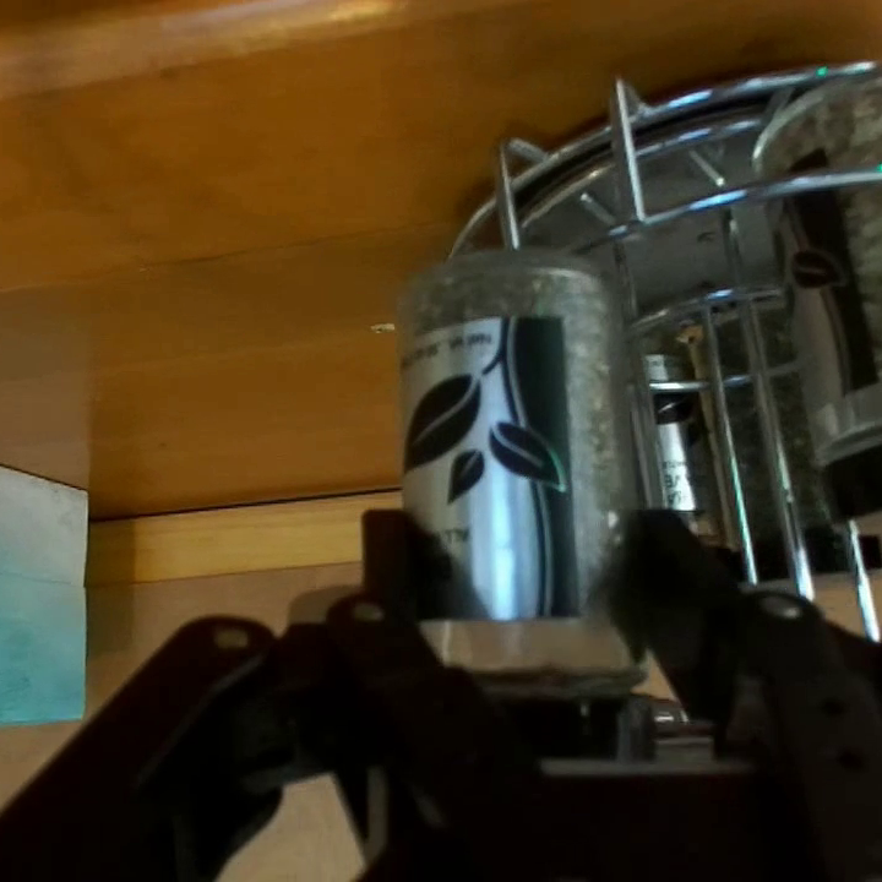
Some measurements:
What's the minimum gripper opening that fits around the season salt jar at (x=516, y=390)? Measure in mm. 41 mm.
Farther one, the spice rack or the season salt jar at (x=516, y=390)? The spice rack.
Estimate the actual length of the season salt jar at (x=516, y=390). Measure in mm. 72 mm.
